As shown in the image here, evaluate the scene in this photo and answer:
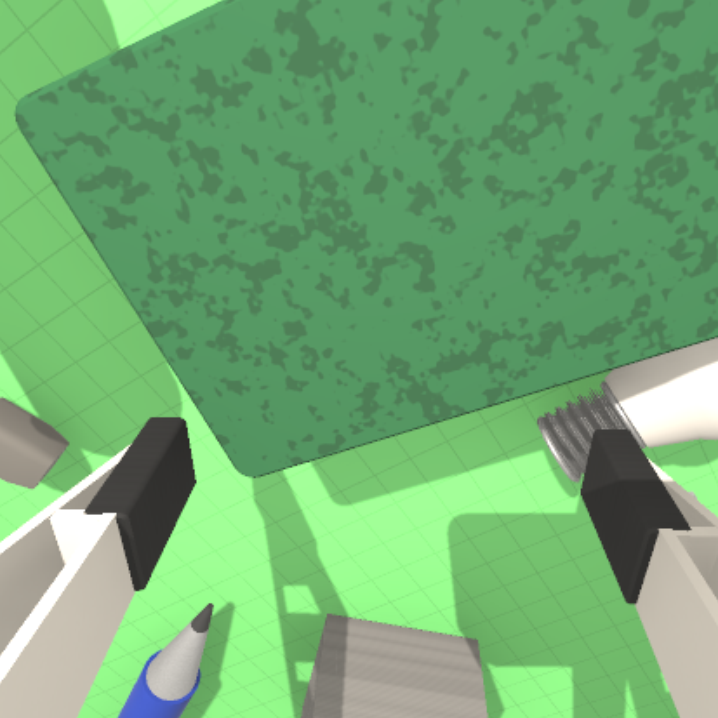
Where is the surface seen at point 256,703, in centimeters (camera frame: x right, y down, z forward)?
(-3.5, 11.9, 20.2)

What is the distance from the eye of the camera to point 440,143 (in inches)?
3.04

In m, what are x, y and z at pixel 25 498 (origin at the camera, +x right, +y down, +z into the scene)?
(-0.091, 0.038, 0.163)

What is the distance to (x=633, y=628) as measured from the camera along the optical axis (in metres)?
0.173

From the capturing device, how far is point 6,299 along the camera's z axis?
0.135 metres

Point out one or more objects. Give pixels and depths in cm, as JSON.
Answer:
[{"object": "sponge", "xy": [480, 152], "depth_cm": 7.7}, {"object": "bulb", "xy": [682, 397], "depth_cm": 10.6}]

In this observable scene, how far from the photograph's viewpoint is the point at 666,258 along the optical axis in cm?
8.2

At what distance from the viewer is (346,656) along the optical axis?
0.544ft

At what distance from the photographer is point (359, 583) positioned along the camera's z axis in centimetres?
17.1

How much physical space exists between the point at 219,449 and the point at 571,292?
100mm

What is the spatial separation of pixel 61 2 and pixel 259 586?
0.150m

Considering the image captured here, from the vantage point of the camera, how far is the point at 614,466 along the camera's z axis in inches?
3.83

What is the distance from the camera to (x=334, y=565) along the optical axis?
6.62 inches
